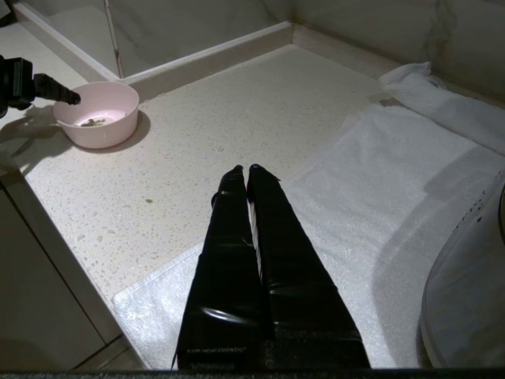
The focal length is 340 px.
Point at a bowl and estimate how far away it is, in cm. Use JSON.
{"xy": [109, 99], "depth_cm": 54.0}
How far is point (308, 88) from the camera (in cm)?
59.5
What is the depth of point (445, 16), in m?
0.51
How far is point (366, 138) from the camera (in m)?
0.48
